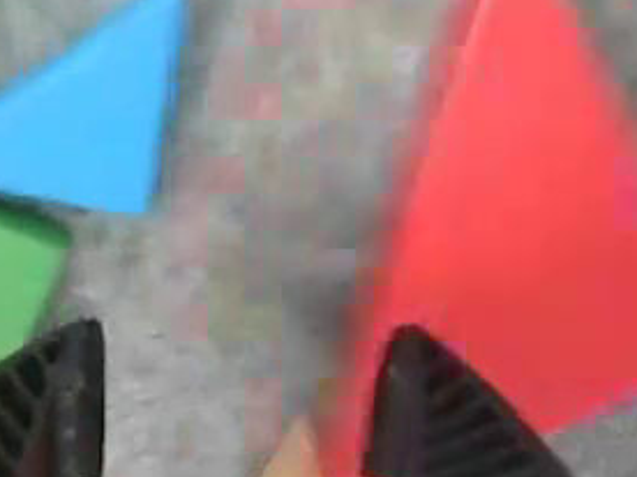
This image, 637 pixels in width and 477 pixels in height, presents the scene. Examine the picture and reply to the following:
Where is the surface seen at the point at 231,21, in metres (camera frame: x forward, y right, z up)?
(0.150, -0.012, 0.031)

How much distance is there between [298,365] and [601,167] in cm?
5.7

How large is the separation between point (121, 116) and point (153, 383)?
5.3 centimetres

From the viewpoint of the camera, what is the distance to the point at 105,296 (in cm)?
16.5

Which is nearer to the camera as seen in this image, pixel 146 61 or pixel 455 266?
pixel 146 61

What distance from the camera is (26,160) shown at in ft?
0.469

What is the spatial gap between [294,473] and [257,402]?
13mm

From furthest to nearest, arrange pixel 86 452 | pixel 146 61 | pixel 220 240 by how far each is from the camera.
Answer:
pixel 220 240, pixel 146 61, pixel 86 452

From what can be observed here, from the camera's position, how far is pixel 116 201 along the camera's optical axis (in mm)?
147

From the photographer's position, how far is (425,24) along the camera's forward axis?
0.157 meters

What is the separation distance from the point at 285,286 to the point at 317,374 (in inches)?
0.73

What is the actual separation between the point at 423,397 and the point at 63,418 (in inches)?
1.52

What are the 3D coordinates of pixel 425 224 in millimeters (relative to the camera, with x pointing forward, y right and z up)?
(161, 16, 2)

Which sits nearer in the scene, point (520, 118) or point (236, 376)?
point (520, 118)

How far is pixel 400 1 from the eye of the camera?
154 mm

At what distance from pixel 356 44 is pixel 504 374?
0.059m

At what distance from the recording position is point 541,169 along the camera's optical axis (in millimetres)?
161

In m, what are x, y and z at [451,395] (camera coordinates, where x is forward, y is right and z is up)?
(0.118, 0.014, -0.017)

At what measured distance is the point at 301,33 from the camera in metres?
0.153

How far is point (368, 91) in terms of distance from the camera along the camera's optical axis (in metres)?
0.159

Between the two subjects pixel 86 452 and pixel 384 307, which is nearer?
pixel 86 452

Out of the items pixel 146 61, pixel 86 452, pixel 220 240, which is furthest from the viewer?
pixel 220 240

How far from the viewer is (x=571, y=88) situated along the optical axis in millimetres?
156
